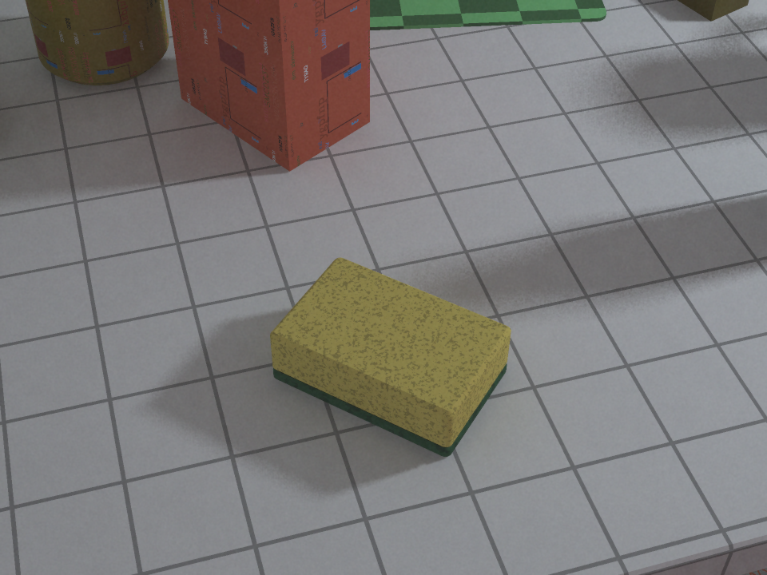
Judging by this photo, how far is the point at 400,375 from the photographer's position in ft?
1.701

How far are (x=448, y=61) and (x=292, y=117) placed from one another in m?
0.142

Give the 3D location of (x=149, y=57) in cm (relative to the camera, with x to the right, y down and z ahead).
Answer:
(-14.1, -13.8, 71.5)

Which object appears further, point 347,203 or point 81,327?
point 347,203

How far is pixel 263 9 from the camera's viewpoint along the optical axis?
0.597m

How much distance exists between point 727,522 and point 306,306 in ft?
0.679

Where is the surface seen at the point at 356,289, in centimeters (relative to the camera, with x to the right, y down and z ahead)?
(-1.2, 0.1, 55.5)

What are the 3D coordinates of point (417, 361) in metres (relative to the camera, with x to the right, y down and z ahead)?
(0.015, 0.033, 0.524)

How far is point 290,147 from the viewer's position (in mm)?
650

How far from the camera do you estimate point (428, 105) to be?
70.6cm

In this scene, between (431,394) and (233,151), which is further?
(233,151)

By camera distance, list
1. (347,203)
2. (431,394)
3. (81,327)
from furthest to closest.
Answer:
(347,203) → (81,327) → (431,394)

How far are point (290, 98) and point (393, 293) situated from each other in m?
0.138

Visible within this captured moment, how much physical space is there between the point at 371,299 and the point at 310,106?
143 mm

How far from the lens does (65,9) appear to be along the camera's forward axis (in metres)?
0.673

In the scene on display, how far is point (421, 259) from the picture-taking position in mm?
614

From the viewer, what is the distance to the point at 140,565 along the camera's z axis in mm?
487

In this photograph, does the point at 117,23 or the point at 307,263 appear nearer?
the point at 307,263

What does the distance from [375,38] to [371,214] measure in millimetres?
166

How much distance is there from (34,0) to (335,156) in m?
0.194

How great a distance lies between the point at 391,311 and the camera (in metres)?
0.545

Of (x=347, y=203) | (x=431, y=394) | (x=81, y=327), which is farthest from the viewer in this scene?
(x=347, y=203)

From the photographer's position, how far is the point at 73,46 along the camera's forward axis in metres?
0.691
